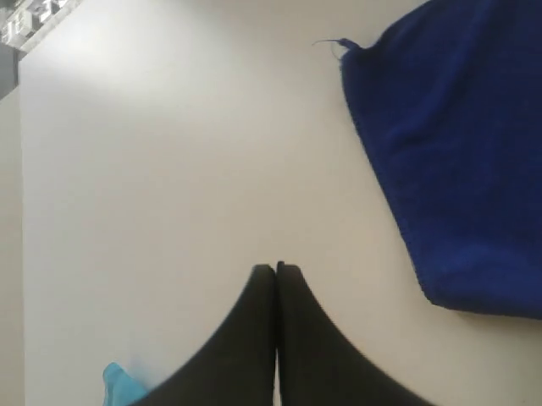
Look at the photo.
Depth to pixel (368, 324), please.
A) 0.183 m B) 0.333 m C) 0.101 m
B
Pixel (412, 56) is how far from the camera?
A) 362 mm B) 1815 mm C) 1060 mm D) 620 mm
A
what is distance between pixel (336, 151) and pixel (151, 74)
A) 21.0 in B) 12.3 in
B
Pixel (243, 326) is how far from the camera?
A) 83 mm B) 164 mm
A
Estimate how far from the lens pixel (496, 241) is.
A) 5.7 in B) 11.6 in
B
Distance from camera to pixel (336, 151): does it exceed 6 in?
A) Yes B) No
A
